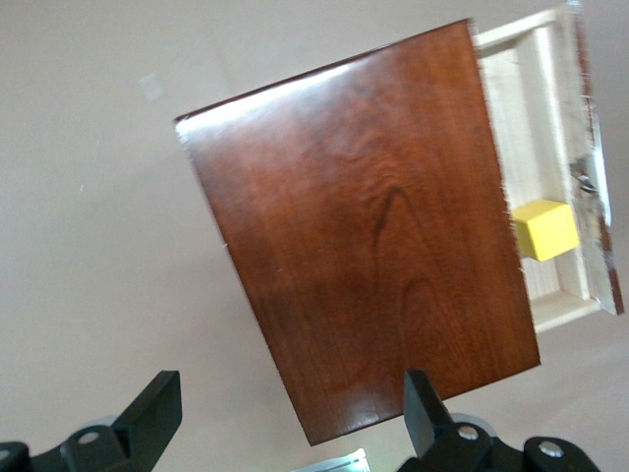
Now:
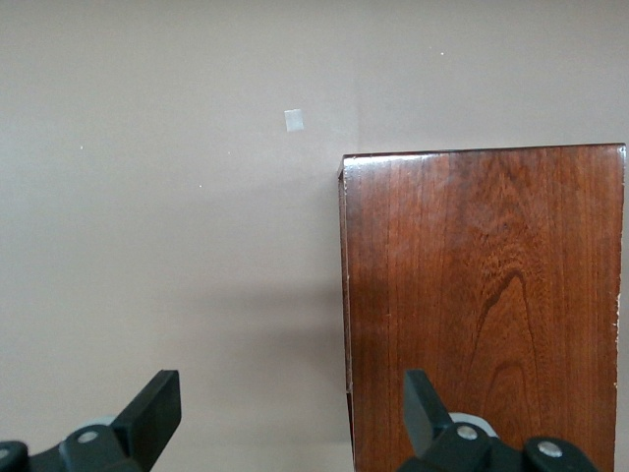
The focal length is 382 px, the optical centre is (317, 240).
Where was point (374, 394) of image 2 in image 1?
[293, 350]
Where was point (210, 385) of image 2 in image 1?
hidden
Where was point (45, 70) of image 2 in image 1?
out of view
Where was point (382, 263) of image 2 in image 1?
[255, 220]
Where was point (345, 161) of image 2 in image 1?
[179, 125]
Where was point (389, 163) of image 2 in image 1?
[225, 113]
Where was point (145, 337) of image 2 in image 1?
[87, 353]
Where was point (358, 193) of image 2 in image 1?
[204, 155]
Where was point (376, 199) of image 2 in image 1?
[225, 155]
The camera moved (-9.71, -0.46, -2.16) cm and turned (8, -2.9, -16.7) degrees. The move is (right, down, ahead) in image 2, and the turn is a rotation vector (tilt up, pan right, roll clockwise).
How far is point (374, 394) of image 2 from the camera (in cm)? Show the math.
Same point in image 1: (293, 350)
Lens distortion: small
Corrected for the turn = (293, 350) rotated by (-8, 2.9, 16.7) degrees = (271, 400)
Shift in x = 271 − 374 = -103 px
Pixels from centre = 271 − 317 = -46 px
Depth = (focal length × move right − pixels from centre × move ahead) / shift = (382 × (-9.71) − (-46) × (-2.16)) / (-103) = (-3709.22 − 99.36) / (-103) = -3808.58 / (-103) = 37.0 cm
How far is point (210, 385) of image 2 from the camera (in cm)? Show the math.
Same point in image 1: hidden, so can't triangulate
Depth ≈ 58.8 cm
